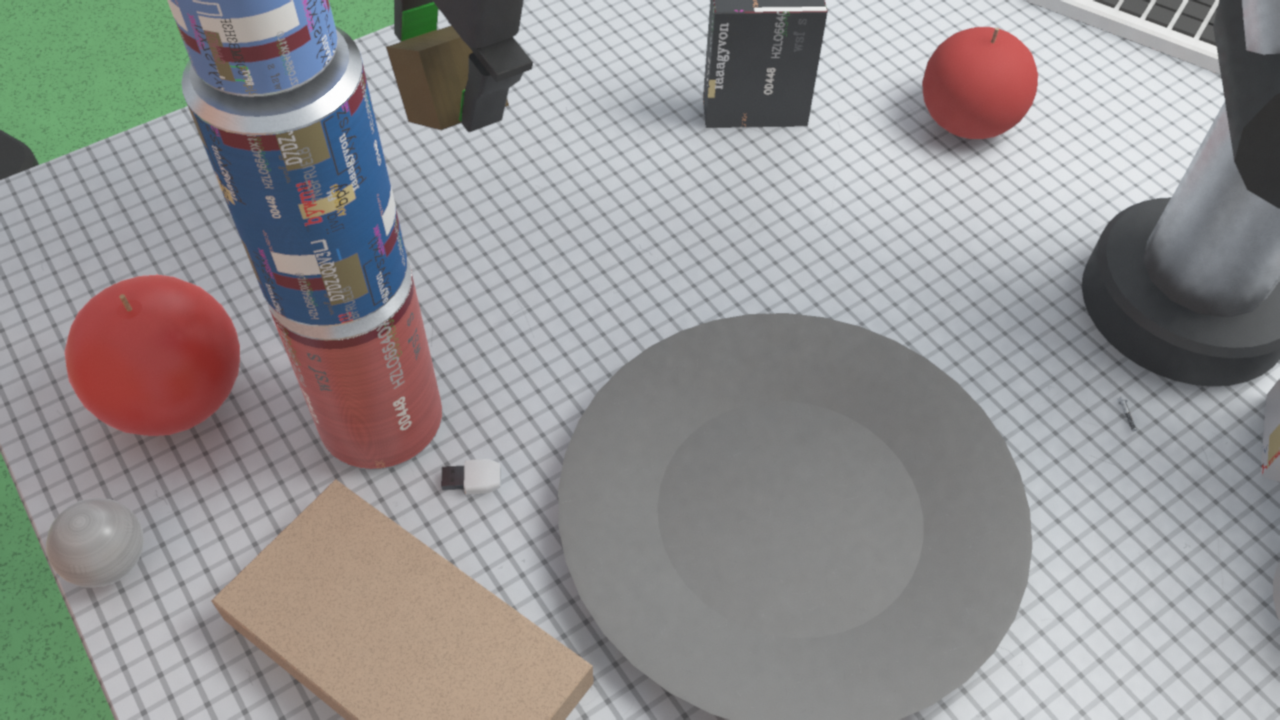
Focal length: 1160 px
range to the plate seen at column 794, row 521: 0.592 metres
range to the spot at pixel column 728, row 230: 0.712 metres
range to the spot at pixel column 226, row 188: 0.450 metres
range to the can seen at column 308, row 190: 0.442 metres
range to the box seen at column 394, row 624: 0.536 metres
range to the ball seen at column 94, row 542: 0.542 metres
